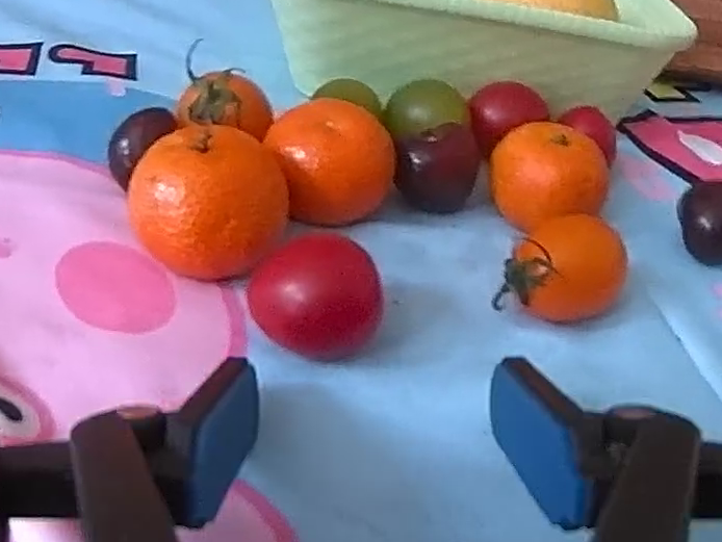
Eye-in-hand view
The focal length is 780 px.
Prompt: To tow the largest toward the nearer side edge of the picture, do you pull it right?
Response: No.

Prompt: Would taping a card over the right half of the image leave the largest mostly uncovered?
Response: Yes.

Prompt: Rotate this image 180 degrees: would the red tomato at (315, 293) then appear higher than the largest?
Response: Yes.

